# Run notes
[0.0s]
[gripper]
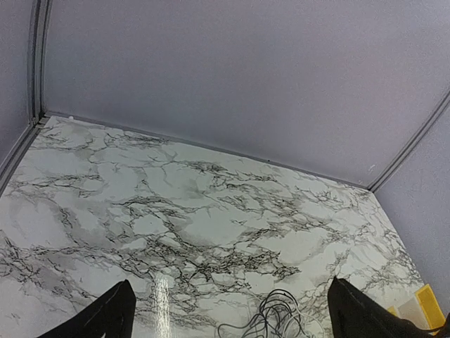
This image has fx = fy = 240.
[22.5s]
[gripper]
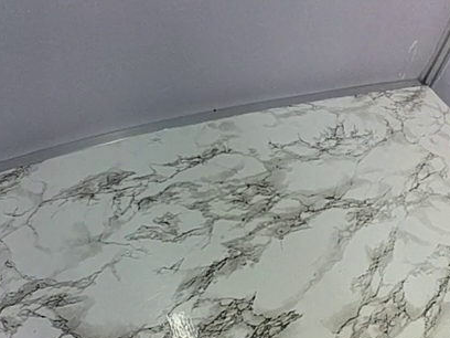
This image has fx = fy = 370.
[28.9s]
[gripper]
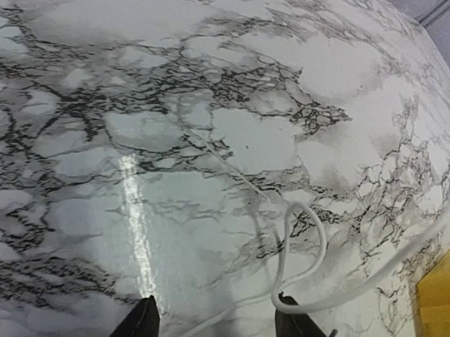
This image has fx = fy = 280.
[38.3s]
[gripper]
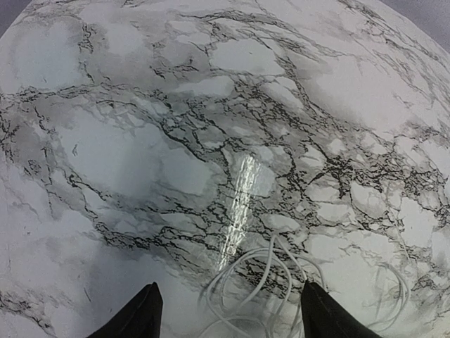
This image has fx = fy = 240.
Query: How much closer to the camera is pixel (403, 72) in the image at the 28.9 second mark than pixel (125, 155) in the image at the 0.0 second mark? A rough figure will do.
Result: 0.13 metres.
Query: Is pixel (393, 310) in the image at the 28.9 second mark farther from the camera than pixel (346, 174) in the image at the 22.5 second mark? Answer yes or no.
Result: No.
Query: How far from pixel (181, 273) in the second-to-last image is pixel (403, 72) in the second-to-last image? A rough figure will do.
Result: 0.37 metres.
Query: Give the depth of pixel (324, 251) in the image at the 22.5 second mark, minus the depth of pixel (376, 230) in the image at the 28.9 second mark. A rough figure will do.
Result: 0.26 metres.
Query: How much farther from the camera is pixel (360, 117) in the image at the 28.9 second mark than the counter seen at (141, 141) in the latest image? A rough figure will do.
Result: 0.08 metres.
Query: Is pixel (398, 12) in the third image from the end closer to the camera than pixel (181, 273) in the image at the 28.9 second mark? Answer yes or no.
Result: No.
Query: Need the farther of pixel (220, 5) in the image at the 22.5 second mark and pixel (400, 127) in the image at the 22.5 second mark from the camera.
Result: Pixel (400, 127) in the image at the 22.5 second mark.
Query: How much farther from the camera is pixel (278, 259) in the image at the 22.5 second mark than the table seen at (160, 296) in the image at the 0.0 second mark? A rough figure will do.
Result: 0.14 metres.
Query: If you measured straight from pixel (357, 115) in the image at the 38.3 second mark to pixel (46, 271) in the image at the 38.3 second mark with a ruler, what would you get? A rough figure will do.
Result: 0.26 metres.
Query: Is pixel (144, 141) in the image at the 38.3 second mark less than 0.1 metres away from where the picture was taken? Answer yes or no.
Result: No.
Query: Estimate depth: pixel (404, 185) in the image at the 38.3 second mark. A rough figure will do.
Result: 0.17 metres.
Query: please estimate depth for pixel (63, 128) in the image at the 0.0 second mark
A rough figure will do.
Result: 0.42 metres.
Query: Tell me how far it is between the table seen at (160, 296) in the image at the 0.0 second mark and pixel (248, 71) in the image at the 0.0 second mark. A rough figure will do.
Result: 0.47 metres.
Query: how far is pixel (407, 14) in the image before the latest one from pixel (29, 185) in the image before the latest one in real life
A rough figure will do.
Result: 0.76 metres.
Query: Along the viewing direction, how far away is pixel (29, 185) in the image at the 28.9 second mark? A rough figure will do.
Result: 0.10 metres.
